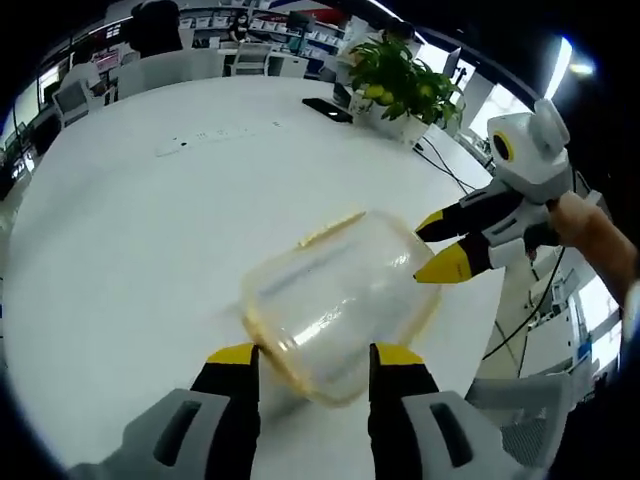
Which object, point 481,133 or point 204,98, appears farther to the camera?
point 481,133

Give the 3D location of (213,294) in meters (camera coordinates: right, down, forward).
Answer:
(-0.098, 0.045, 0.181)

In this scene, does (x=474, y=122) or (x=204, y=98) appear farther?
(x=474, y=122)

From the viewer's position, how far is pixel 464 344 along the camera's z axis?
232mm

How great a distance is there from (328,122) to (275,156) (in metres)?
0.272

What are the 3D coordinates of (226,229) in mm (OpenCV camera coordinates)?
(-102, -21, 226)

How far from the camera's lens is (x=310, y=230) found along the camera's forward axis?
0.262 metres

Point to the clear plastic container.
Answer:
(335,295)

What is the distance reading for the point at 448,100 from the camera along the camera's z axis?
0.414 metres

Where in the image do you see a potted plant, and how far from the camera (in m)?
(400, 85), 0.429 m

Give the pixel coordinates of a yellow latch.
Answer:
[330,229]

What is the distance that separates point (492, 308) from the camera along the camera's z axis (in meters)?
0.297

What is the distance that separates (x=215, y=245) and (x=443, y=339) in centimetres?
30.7

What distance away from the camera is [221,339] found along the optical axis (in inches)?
6.33

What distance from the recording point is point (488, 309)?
292 millimetres

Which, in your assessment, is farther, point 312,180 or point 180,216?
point 312,180

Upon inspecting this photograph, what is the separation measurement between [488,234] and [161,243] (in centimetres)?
30.9

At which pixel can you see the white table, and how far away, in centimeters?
(140, 230), 18.6 centimeters

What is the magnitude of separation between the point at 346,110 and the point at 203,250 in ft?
2.223

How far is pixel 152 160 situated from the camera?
9.83 inches

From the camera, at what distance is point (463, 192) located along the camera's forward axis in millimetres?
560

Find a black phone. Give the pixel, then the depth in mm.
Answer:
[327, 110], 545 mm
